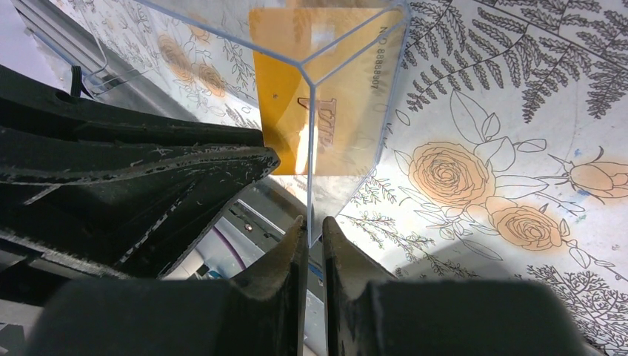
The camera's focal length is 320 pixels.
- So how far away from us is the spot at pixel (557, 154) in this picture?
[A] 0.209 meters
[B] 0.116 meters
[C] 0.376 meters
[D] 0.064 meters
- B
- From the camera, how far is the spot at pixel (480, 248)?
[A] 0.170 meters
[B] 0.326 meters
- A
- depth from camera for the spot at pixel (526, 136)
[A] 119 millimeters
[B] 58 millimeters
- A
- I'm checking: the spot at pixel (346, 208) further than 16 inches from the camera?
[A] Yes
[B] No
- B
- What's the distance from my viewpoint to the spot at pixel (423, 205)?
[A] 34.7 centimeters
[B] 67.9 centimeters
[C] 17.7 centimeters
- C
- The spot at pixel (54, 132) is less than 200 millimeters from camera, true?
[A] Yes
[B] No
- A
